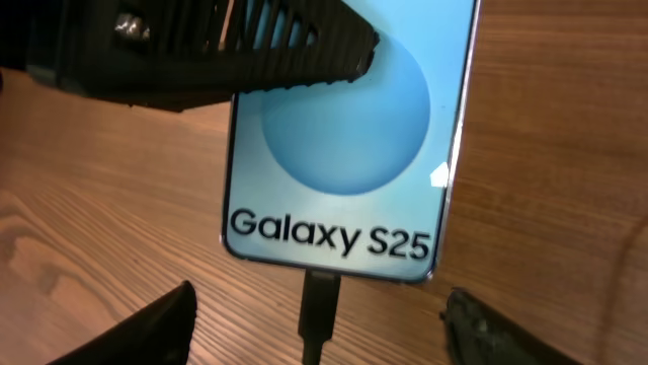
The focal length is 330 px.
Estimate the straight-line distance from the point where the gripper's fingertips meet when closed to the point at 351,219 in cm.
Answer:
2.6

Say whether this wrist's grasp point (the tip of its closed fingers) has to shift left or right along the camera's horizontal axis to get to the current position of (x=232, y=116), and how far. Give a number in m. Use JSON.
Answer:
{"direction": "left", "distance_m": 0.029}

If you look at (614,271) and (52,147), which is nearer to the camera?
(614,271)

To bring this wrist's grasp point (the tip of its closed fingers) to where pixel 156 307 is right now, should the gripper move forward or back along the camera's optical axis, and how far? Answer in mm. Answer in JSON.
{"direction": "back", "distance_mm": 19}

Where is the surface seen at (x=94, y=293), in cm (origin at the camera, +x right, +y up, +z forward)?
(-28.1, -13.9, 40.4)

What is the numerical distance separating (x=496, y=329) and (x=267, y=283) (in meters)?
0.27

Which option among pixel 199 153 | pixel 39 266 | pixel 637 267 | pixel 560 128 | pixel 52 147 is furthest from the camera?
pixel 52 147

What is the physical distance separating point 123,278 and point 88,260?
0.07m

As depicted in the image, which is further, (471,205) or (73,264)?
(73,264)

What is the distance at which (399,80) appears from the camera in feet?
0.33

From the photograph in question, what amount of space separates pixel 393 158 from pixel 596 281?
0.686 feet

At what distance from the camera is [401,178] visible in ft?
0.33

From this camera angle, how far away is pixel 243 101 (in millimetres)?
104

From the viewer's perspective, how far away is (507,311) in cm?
23.1

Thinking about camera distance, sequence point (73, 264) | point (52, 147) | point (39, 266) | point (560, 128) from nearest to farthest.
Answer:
point (560, 128) → point (73, 264) → point (39, 266) → point (52, 147)

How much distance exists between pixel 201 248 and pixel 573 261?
326 mm

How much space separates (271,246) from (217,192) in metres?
0.27

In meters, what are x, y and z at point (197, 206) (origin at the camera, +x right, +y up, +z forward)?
(-0.136, -0.027, 0.362)

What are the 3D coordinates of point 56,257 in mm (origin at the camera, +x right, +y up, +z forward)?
(-364, -104, 448)

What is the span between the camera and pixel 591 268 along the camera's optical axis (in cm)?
21.7

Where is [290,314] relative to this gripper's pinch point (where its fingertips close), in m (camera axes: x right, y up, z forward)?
(-0.028, -0.086, 0.202)

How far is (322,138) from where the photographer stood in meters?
0.10

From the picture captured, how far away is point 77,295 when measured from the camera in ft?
1.37

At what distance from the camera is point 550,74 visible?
24.8cm

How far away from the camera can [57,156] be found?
0.49 metres

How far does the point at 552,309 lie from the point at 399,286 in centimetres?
10.3
